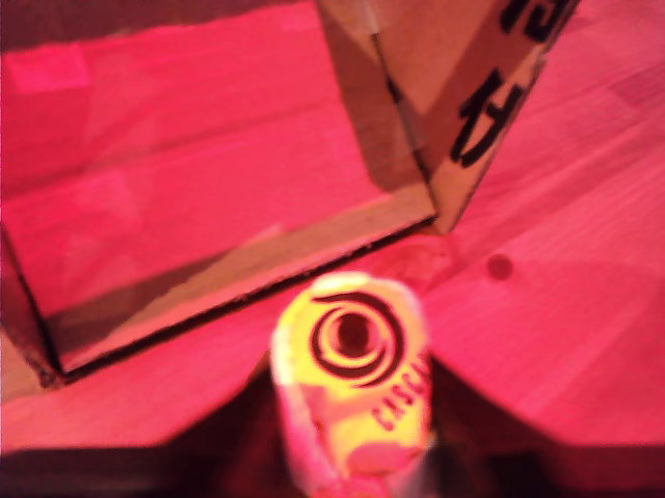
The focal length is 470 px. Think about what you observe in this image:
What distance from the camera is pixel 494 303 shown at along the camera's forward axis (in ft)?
0.555

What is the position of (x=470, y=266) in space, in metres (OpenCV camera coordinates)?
(0.051, 0.005, 0.177)

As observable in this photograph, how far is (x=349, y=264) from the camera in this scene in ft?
0.550

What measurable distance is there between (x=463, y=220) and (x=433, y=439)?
0.368ft

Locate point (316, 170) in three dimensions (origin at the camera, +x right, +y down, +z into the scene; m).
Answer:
(-0.007, -0.029, 0.162)

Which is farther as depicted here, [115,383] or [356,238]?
[356,238]

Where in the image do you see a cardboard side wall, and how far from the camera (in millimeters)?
(456, 114), 151 millimeters

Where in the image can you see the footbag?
(352, 385)

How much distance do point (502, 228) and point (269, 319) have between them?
102mm

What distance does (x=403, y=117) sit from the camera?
171 mm

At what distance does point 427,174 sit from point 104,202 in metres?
0.108

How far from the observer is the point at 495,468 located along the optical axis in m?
0.067

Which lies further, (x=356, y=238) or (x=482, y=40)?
(x=356, y=238)

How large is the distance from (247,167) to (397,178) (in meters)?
0.053

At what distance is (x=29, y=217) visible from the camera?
13.3cm

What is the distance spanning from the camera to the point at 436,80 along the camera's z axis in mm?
153

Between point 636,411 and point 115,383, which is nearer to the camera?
point 115,383

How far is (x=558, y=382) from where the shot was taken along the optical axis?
0.511ft

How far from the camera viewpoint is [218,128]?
0.154 m
